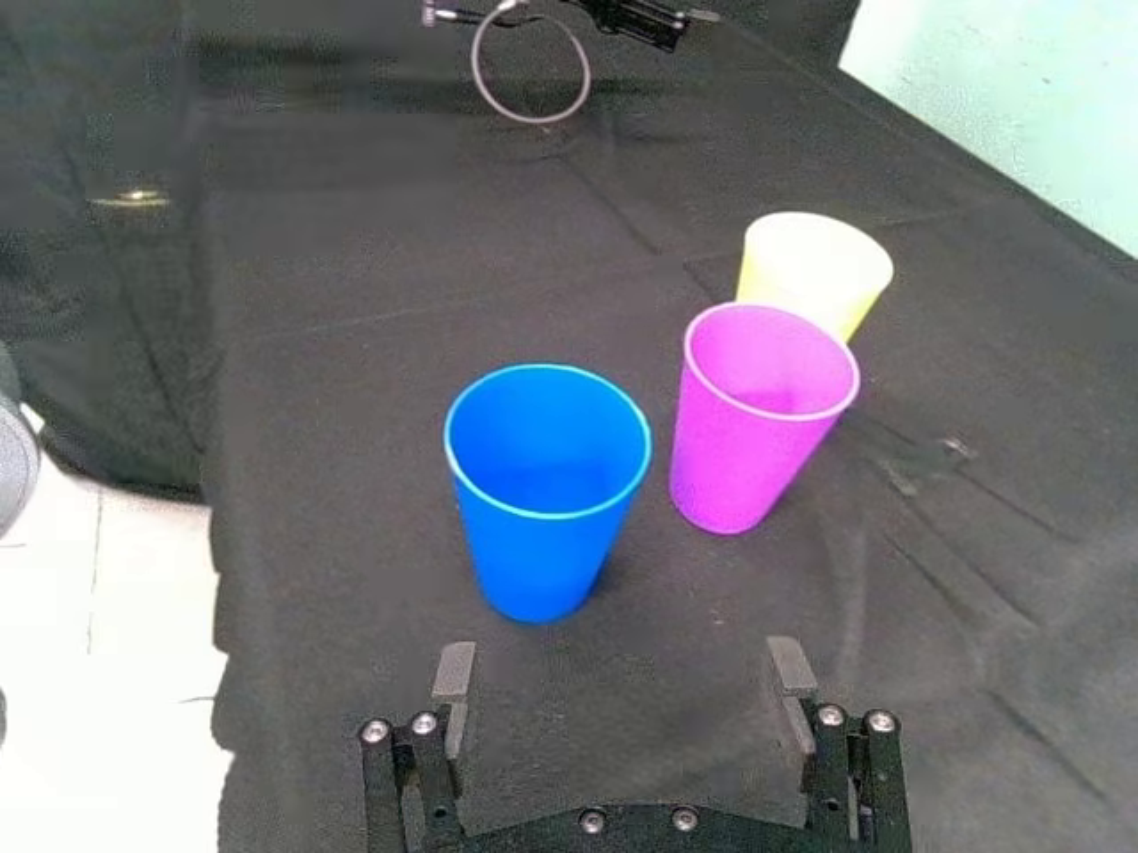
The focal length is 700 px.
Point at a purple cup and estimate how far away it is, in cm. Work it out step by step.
Pixel: (769, 381)
Opposite edges: (670, 495), (803, 319)
Span in pixels = sqrt((803 - 670)^2 + (495 - 319)^2) = 221 px
Real span: about 9.0 cm
Depth = focal length * real span / span in pixels = 700 * 9.0 / 221 = 28.5 cm
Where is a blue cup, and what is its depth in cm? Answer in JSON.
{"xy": [546, 443], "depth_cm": 26.0}
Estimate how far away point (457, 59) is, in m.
0.614
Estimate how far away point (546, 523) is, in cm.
19.8
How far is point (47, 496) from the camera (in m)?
1.091
